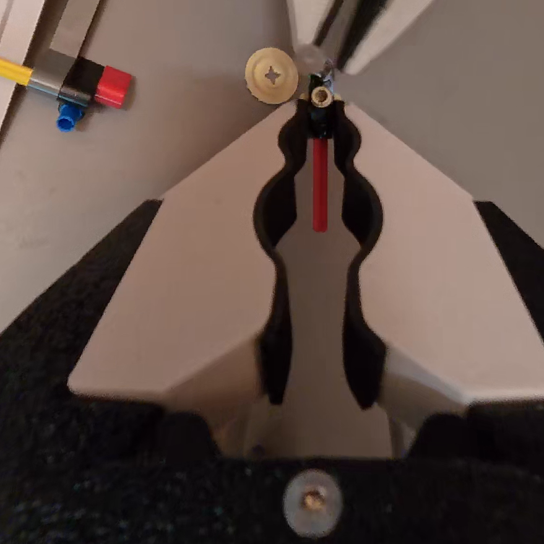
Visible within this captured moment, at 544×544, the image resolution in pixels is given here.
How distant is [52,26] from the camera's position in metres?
0.146

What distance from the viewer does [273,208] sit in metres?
0.100

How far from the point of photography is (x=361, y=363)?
79 millimetres

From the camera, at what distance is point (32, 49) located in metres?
0.145

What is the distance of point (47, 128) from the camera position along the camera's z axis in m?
0.153

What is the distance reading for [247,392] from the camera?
0.077m
